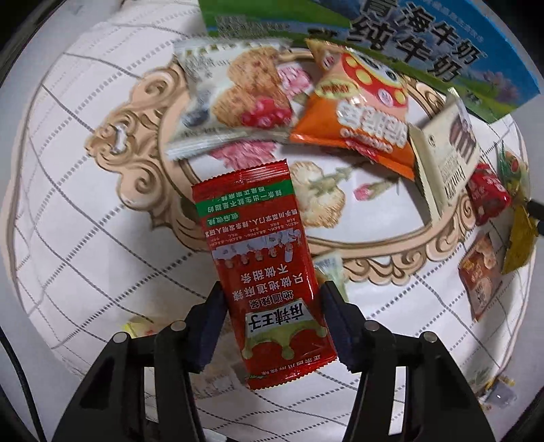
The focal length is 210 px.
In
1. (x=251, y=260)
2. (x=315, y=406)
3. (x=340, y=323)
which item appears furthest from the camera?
(x=315, y=406)

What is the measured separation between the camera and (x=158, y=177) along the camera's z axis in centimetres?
11.7

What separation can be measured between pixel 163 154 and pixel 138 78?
75mm

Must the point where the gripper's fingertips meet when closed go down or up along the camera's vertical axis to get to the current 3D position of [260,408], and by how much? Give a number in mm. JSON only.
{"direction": "down", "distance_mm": 116}

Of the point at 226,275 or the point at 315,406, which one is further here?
the point at 315,406

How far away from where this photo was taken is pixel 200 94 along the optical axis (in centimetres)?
11.0

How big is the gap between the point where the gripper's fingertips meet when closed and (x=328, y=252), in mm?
40

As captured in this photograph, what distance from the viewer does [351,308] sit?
81mm

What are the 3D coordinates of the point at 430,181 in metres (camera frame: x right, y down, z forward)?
(0.110, -0.034, 0.113)

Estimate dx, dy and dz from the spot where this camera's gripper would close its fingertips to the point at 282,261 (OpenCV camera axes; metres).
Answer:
(0.004, -0.020, -0.033)

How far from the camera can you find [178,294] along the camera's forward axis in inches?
4.82

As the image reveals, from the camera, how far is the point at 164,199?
11.8cm

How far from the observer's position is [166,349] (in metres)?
0.056

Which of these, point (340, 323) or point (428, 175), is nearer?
point (340, 323)

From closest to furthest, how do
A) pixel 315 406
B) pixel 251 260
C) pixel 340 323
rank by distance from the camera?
1. pixel 340 323
2. pixel 251 260
3. pixel 315 406

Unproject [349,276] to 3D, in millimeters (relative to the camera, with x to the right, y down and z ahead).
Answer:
(48, 29, 124)

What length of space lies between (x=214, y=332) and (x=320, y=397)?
0.122m

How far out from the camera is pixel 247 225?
0.096m

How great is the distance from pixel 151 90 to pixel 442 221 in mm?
233

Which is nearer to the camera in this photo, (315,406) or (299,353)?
(299,353)

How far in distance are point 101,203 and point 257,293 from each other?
130mm

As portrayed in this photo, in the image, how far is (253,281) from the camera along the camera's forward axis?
97 millimetres

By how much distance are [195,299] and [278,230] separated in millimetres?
73

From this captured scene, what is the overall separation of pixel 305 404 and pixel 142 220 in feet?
0.622

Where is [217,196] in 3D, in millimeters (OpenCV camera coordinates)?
(-26, -16, 94)

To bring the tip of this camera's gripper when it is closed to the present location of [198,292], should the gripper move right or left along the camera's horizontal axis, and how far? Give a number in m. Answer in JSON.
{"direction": "left", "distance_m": 0.047}

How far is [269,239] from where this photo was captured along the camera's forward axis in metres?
0.097
